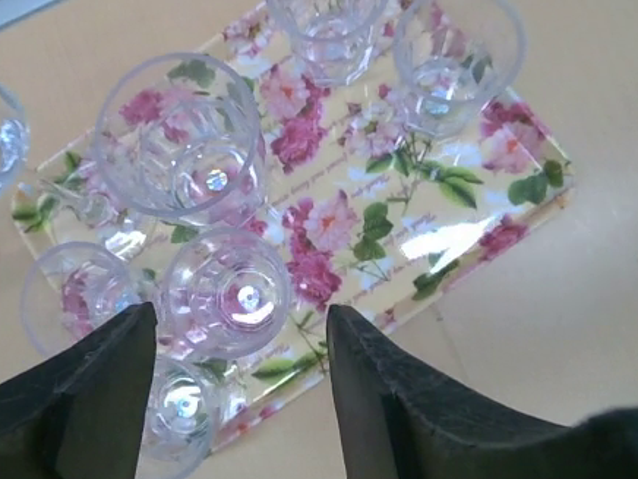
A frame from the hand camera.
camera proximity the surface at (442, 397) vs the surface at (369, 144) ... the surface at (442, 397)
camera proximity the surface at (411, 30) vs the surface at (107, 413) ... the surface at (107, 413)
camera proximity the surface at (130, 384) vs the surface at (505, 114) ... the surface at (130, 384)
camera range to the surface at (388, 315) ... 13.4 inches
the surface at (505, 114) ↔ the surface at (411, 30) distance ... 3.1 inches
